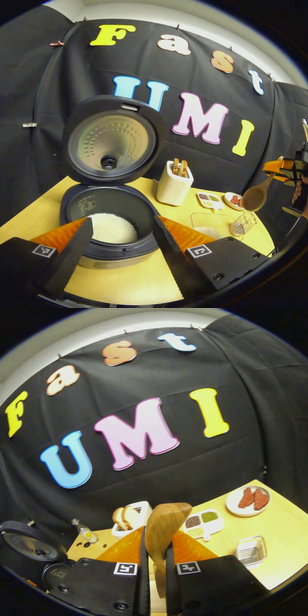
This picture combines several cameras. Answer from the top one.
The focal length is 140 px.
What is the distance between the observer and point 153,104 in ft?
2.496

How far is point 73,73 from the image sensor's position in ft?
2.077

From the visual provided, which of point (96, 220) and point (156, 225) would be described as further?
point (96, 220)

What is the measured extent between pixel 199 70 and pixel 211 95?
0.674 feet

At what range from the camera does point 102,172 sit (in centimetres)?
34.1

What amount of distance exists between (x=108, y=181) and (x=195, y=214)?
1.453 feet

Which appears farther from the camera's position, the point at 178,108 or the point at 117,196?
the point at 178,108

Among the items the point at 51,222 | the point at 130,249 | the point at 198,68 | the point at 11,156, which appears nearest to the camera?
the point at 130,249

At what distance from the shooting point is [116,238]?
0.285 metres

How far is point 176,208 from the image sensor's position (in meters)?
0.573

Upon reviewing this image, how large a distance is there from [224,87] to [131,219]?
998 millimetres

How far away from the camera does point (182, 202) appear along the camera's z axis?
2.095 feet

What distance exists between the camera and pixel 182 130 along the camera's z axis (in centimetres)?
81.2

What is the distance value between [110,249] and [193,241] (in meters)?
0.168

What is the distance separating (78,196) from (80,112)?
8.67 inches

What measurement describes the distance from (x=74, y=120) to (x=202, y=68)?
89.6 cm

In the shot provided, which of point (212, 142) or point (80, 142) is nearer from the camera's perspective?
point (80, 142)

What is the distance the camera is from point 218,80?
2.377 ft

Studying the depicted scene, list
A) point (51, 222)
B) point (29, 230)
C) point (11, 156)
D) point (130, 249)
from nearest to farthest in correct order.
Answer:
1. point (130, 249)
2. point (29, 230)
3. point (51, 222)
4. point (11, 156)

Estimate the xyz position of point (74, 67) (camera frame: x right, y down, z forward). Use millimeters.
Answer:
(-480, -670, 623)

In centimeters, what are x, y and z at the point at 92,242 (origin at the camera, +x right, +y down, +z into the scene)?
(-9.6, 17.5, 17.1)

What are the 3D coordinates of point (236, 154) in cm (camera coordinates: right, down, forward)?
(61.1, 0.2, 87.3)

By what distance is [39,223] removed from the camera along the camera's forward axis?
0.247 m
